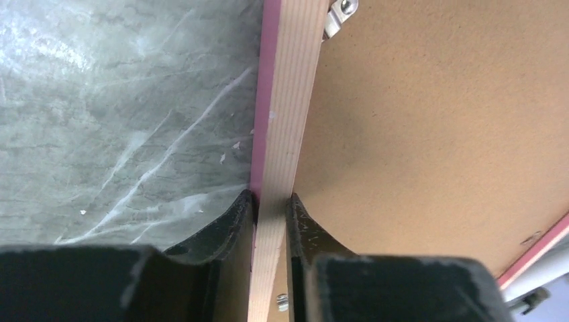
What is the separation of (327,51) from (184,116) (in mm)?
62

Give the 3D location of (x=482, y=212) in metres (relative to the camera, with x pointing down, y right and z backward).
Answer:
(0.041, 0.163, -0.235)

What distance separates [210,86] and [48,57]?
5.1cm

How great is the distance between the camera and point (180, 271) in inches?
1.40

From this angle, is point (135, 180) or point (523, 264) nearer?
point (135, 180)

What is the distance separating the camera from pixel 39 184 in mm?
116

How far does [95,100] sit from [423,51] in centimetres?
13.3

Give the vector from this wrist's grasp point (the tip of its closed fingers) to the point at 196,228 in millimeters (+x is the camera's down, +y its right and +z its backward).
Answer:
(18, -42, -8)

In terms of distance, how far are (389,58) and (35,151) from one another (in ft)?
0.48

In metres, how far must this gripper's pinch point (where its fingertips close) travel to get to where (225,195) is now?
0.02

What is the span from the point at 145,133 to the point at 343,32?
0.09 metres

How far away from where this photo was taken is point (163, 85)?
10.6 cm

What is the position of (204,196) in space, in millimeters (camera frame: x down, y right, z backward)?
(17, -40, -146)

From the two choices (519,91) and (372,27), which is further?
(519,91)

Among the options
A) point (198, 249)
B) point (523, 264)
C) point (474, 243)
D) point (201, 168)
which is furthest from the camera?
point (523, 264)

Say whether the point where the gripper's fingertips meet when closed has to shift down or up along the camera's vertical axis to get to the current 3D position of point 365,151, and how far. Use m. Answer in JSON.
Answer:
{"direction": "up", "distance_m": 0.023}

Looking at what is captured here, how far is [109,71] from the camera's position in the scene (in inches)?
3.86

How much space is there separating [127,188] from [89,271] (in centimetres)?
10.7

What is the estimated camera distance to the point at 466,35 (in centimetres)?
12.7

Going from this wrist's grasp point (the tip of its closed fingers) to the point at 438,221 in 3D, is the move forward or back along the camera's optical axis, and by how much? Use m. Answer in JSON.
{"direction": "forward", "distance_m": 0.072}

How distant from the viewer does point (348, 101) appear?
131 mm

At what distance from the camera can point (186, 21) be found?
96 mm

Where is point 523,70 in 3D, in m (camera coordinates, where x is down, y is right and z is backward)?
(-0.049, 0.126, -0.151)

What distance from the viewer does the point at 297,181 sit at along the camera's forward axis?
0.15 m

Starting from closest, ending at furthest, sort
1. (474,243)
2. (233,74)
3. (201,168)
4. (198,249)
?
(198,249) → (233,74) → (201,168) → (474,243)

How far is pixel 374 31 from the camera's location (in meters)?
0.11

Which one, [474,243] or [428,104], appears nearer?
[428,104]
